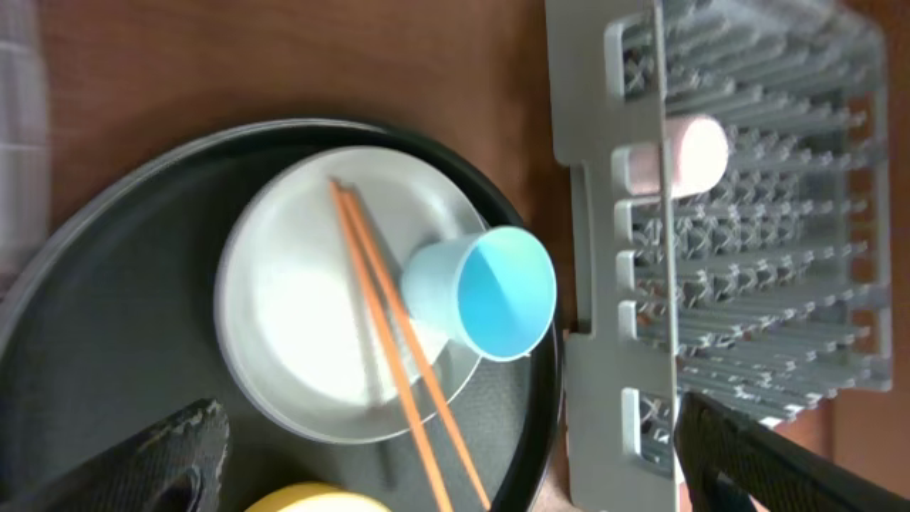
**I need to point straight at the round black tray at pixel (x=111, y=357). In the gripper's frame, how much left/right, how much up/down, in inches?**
left 7.1, down 3.1

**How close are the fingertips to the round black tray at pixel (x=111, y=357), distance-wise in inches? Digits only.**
9.0

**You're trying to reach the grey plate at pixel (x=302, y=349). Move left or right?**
left

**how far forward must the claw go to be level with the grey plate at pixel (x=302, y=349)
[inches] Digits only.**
6.4

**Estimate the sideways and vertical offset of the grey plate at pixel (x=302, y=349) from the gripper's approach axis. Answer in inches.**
left 3.8, down 4.2

